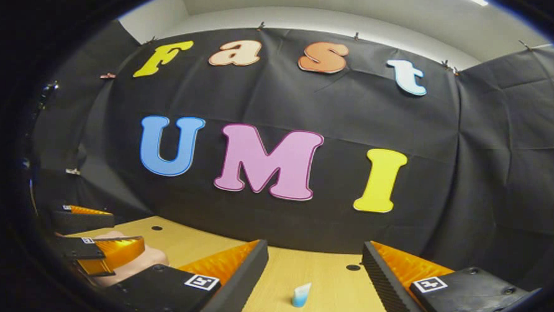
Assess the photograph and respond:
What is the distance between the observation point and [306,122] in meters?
0.638

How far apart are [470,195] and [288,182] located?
2.622ft

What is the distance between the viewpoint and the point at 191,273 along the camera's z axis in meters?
0.072

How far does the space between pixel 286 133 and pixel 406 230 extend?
657 mm

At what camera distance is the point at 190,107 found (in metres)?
0.704

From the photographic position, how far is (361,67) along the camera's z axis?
61.2 centimetres

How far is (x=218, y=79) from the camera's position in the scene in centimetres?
69.1

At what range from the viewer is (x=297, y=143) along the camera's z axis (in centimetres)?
64.1

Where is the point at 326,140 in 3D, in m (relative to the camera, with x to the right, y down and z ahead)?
(0.166, -0.063, 0.629)

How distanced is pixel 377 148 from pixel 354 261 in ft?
1.706

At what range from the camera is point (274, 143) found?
653mm

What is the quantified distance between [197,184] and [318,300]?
64.0 cm

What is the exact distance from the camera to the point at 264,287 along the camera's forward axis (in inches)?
17.03

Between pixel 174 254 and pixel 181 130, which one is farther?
pixel 181 130

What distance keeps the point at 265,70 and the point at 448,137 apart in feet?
2.722

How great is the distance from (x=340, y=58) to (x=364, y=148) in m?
0.441

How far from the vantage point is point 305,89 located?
64.1cm

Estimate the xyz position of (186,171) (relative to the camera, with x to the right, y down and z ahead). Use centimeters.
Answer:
(-38.4, 5.6, 70.7)

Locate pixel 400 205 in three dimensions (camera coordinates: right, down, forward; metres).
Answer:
(0.473, 0.208, 0.586)
